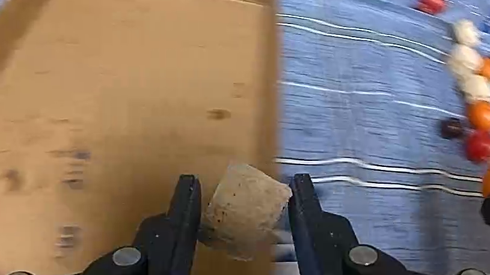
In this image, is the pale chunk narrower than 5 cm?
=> Yes.
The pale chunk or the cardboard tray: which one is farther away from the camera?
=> The cardboard tray.
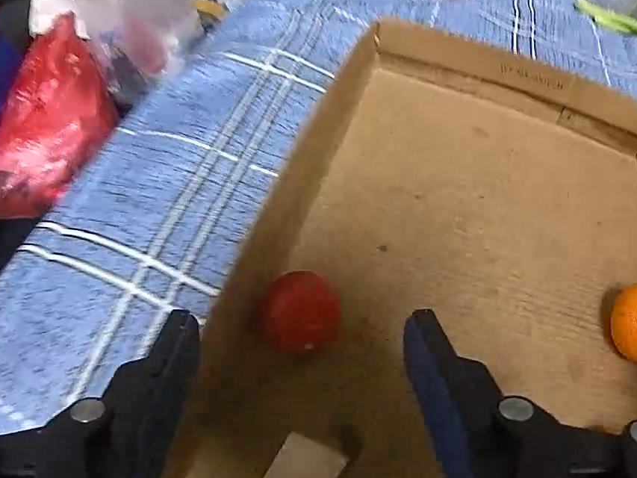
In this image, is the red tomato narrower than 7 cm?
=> Yes.
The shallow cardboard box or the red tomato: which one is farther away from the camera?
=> The shallow cardboard box.
